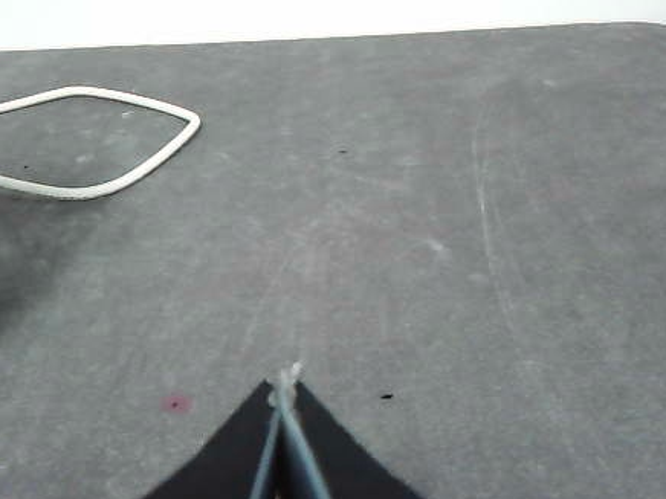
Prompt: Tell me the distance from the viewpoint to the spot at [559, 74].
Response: 62.0 cm

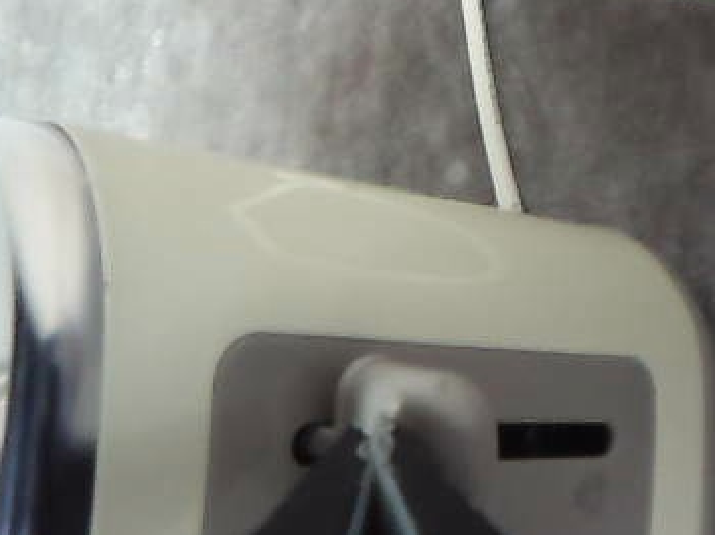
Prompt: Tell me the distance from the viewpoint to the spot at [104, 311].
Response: 13.4 cm

